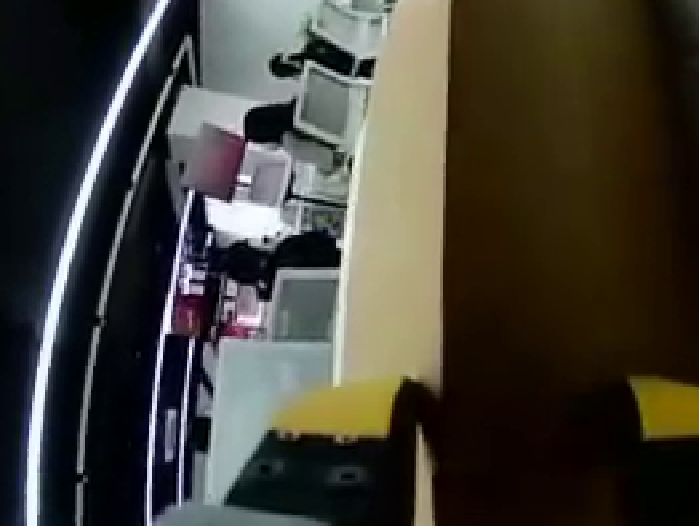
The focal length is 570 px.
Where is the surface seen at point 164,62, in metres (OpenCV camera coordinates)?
(-1.862, -1.766, 4.960)

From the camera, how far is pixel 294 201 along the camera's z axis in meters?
3.757

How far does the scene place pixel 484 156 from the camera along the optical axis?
133 mm

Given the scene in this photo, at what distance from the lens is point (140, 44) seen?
13.876 feet

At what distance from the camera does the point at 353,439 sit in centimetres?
9.9

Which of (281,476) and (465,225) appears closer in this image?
(281,476)

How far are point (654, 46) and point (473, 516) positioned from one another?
18.0 cm

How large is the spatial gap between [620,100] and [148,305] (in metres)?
5.767

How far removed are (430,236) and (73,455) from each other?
4952 mm

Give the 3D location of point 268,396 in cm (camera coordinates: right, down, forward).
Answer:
(-18.2, 28.5, 117.3)

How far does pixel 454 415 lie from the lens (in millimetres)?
111

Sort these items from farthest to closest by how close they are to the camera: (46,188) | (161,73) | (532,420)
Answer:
(161,73) > (46,188) > (532,420)

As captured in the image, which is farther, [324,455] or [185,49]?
[185,49]

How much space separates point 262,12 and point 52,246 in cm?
308.6

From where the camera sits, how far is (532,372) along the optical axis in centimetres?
11.8

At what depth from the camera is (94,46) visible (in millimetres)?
3680

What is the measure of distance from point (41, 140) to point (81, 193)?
60.5 cm

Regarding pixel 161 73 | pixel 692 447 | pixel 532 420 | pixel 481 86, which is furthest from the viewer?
pixel 161 73

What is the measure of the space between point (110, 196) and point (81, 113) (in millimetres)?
960

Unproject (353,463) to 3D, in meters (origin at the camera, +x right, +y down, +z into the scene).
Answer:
(-0.001, 0.034, 0.092)

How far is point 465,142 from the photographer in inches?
5.22

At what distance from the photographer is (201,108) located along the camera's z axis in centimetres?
533.2
